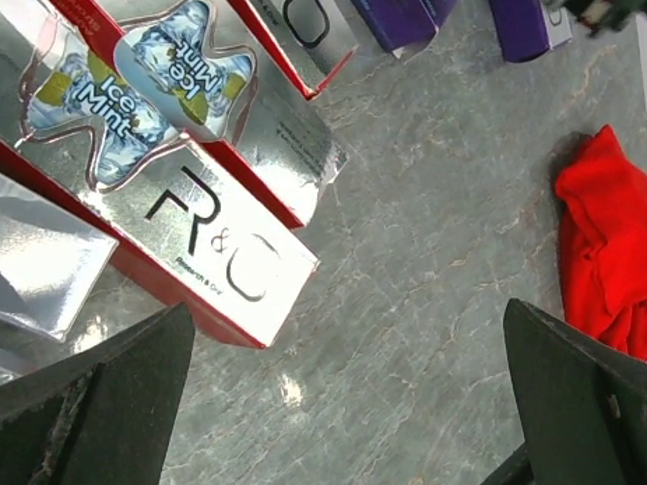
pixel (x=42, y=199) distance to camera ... 7 inches.
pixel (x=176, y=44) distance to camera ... 8 inches.
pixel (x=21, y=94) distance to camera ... 7 inches.
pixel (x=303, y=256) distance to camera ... 10 inches.
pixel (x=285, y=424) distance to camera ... 11 inches.
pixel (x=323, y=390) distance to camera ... 12 inches.
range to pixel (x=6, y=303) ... 6 inches.
